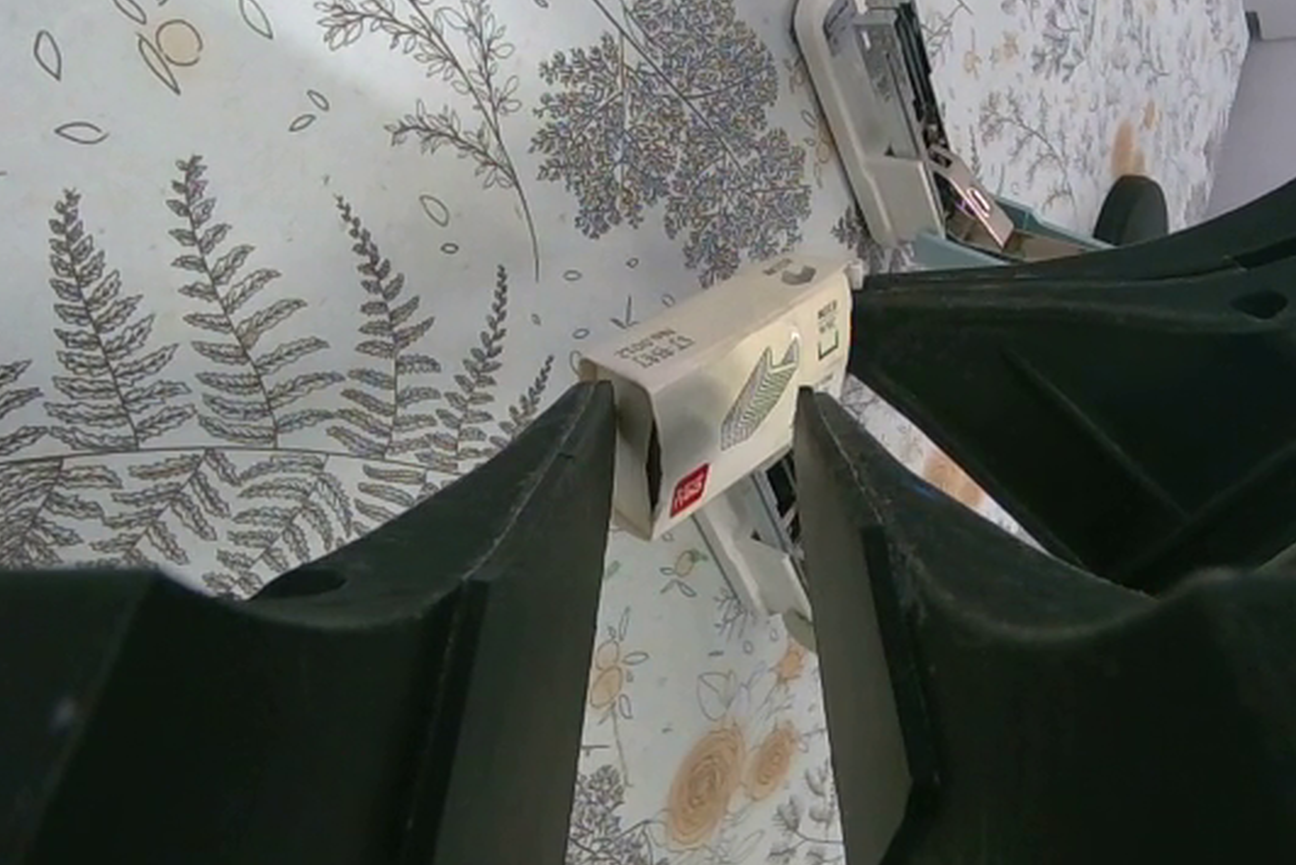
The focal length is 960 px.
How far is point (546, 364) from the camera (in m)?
0.234
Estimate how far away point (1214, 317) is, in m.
0.173
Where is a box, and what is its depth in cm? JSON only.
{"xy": [707, 378], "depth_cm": 15.1}
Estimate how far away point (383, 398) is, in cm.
19.9
